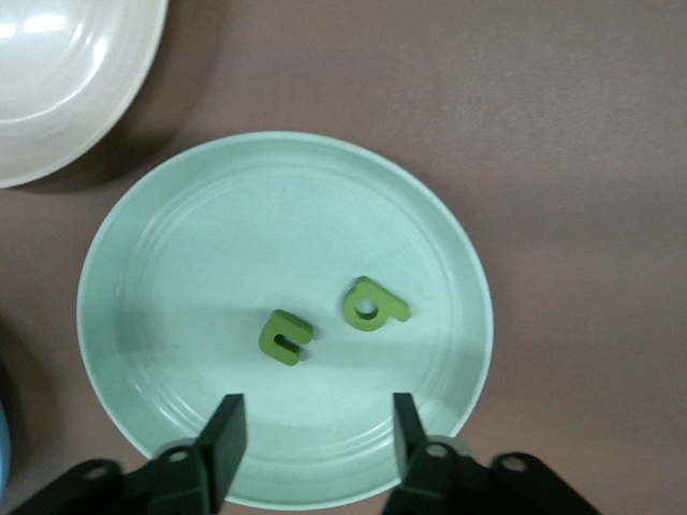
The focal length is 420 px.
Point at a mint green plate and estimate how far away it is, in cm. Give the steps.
Position in the image: (251, 225)
Edges: (105, 221), (467, 414)
Size in pixels = √((467 − 105)² + (414 − 221)²) = 410 px
Physical size ≈ 19.5 cm
Distance = focal length × physical size ÷ size in pixels = 420 × 19.5 ÷ 410 = 20.0 cm
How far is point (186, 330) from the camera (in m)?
0.219
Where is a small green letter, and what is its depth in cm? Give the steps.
Position in the image: (384, 305)
Edges: (362, 329), (387, 291)
Size in pixels = √((387 − 362)² + (329 − 291)²) = 45 px
Physical size ≈ 2.4 cm
Distance = focal length × physical size ÷ size in pixels = 420 × 2.4 ÷ 45 = 22.4 cm
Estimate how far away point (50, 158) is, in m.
0.179
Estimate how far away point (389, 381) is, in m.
0.226
